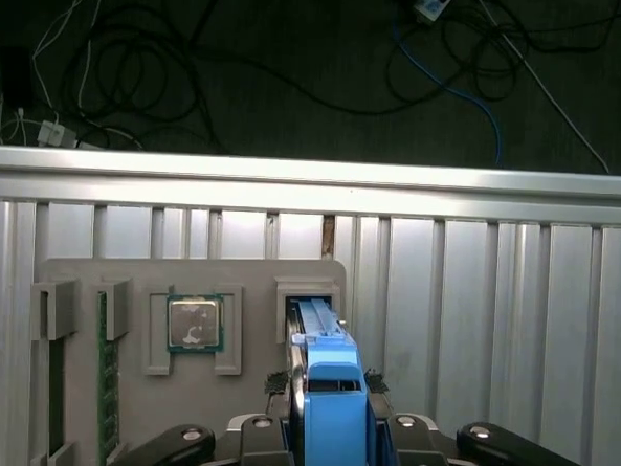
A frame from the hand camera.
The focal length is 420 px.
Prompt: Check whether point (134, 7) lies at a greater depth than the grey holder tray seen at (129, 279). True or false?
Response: True.

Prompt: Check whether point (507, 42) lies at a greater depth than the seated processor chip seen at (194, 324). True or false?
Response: True.

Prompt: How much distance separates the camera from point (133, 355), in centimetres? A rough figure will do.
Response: 28

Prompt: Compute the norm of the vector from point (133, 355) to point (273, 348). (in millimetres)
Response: 95

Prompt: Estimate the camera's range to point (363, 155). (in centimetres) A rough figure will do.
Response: 112

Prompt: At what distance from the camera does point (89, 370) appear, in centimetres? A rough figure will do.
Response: 27

